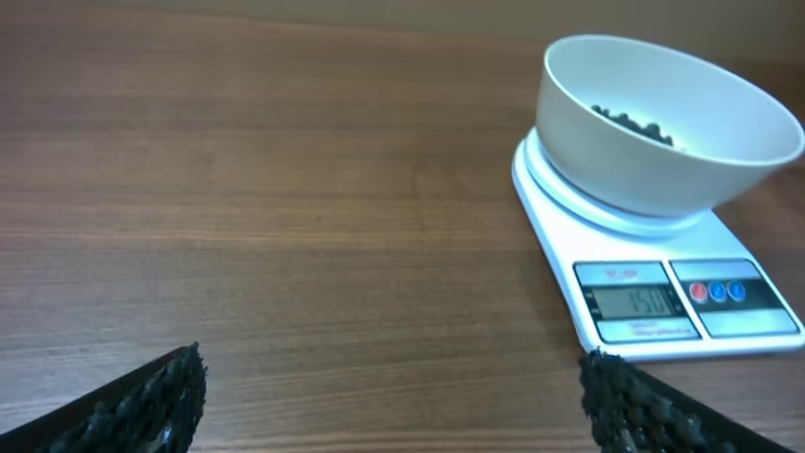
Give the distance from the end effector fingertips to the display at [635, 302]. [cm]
roughly 21.5 centimeters
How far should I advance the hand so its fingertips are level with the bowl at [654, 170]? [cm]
That'd be 15.2 centimeters.
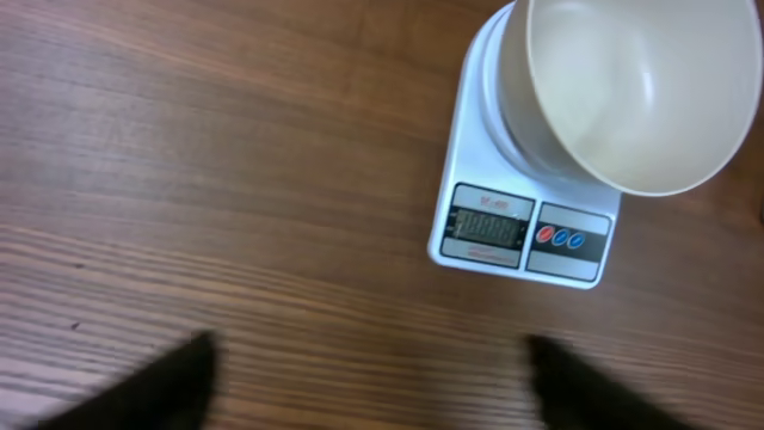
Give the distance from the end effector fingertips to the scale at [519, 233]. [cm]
roughly 22.7 centimeters
